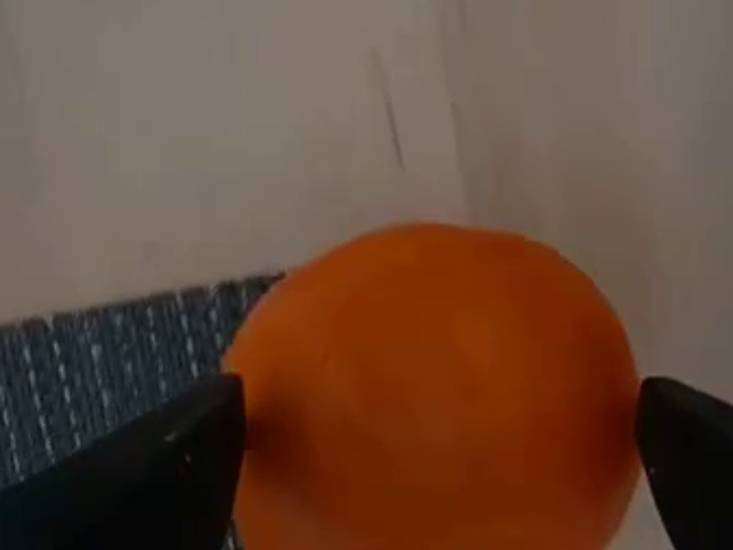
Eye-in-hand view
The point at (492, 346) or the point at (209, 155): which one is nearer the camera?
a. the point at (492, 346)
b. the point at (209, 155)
a
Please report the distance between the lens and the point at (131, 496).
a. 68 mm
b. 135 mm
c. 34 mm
a
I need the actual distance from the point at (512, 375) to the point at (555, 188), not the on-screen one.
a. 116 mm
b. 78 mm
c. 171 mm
b
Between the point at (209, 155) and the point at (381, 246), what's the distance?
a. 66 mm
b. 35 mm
a
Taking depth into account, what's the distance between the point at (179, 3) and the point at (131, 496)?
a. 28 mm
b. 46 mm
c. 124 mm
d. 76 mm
c
